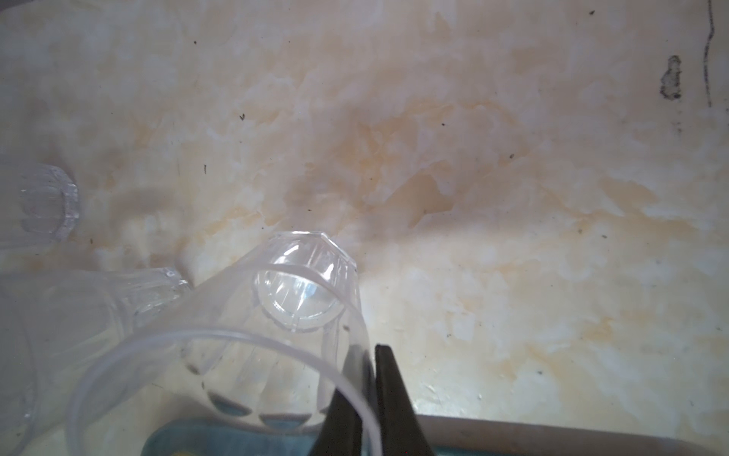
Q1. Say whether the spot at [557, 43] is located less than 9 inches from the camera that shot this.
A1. yes

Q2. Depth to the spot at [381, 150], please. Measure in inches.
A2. 6.7 inches

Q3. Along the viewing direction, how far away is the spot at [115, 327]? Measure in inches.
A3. 5.7 inches

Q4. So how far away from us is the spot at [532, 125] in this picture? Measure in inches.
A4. 6.0 inches

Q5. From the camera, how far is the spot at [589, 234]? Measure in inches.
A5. 5.7 inches

